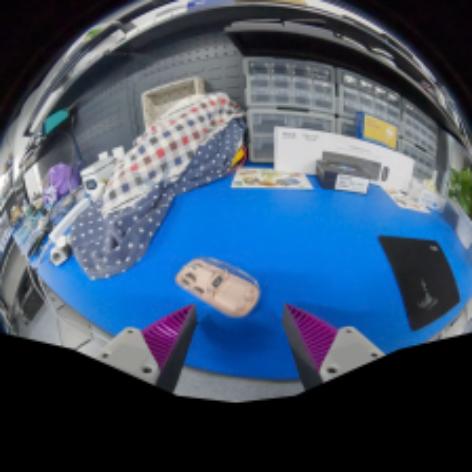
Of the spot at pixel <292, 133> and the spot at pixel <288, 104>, the spot at pixel <288, 104> is higher.
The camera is 199 mm above the table.
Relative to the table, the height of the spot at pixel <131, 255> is 19 mm.
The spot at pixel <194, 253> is 0 mm above the table.
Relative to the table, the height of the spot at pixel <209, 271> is 17 mm.
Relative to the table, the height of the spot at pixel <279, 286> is 0 mm.
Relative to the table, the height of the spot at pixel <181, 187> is 21 mm.
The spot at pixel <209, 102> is 232 mm above the table.
